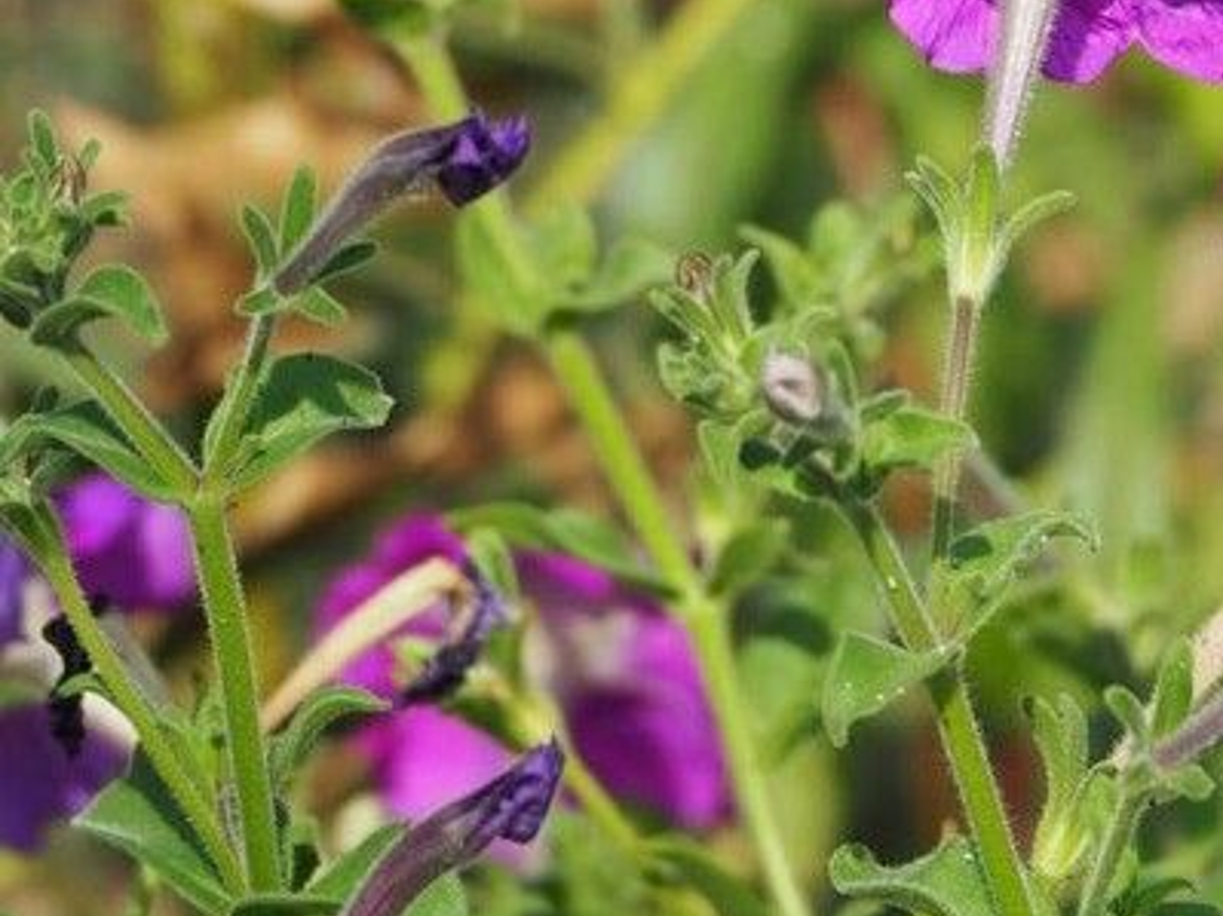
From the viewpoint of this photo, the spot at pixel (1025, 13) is 58 cm away.
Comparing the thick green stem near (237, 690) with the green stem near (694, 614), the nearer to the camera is the thick green stem.
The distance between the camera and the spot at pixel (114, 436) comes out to 56 cm.
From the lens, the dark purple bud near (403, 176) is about 56 cm away.
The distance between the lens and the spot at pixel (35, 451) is 56 cm.
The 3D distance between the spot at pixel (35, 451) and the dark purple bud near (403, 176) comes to 5 cm.
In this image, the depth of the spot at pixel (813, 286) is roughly 63 cm.
